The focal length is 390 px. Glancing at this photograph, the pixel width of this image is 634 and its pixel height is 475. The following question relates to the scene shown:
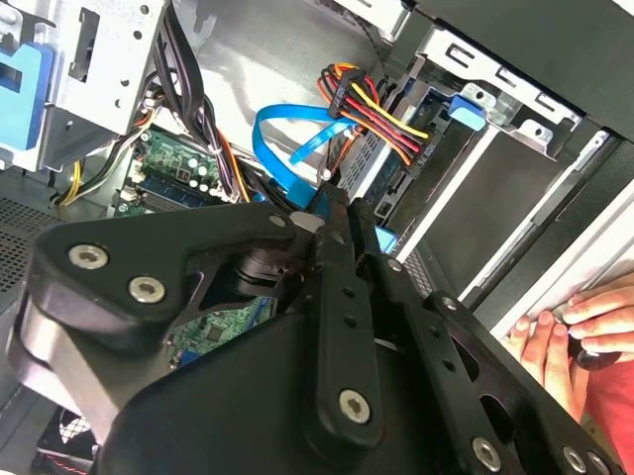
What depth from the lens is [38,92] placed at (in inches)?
6.37

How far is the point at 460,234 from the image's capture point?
0.29 m

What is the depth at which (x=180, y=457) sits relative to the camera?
2.09 inches

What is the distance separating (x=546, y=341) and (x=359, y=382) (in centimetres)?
45.4

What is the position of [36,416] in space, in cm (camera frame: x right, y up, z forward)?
(-23.4, -15.2, 32.5)

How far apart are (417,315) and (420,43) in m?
0.12

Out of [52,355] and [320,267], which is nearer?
[52,355]

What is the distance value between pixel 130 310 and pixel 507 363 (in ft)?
0.30

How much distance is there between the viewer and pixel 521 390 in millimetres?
96

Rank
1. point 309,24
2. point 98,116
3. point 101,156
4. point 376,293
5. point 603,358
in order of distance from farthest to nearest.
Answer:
1. point 603,358
2. point 101,156
3. point 309,24
4. point 98,116
5. point 376,293

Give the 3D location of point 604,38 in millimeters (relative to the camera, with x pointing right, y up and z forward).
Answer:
(115, 78, 154)

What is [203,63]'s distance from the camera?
315mm

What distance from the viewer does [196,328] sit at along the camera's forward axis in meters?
0.42

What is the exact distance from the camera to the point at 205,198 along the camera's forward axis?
34.5 centimetres

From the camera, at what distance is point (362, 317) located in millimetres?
87

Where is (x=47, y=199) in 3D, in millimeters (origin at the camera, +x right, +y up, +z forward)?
(-234, 31, 339)

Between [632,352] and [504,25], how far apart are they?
0.42 m

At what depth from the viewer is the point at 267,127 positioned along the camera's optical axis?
13.36 inches

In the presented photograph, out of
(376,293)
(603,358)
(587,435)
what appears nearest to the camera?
(587,435)

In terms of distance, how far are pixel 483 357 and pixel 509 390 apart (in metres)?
0.01

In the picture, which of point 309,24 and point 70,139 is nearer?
point 70,139

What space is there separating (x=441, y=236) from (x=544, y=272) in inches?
4.20
